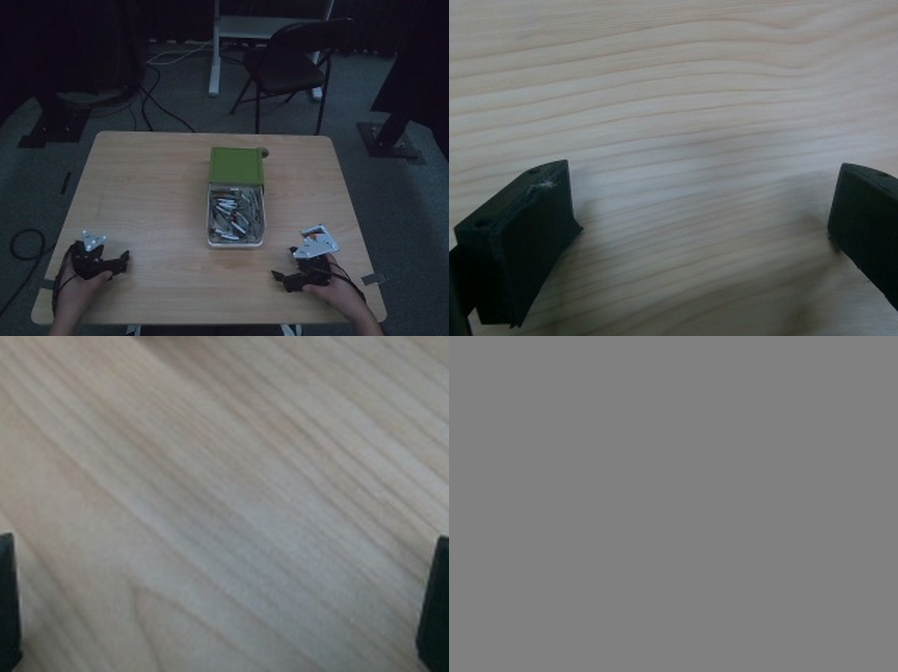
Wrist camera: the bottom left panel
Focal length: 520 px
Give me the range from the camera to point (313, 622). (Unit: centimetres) Approx. 10.4 cm.
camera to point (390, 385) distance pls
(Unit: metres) Approx. 0.142 m.
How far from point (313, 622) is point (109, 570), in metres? Approx. 0.043 m.
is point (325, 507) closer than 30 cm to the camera Yep.
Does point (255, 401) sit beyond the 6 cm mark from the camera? Yep.
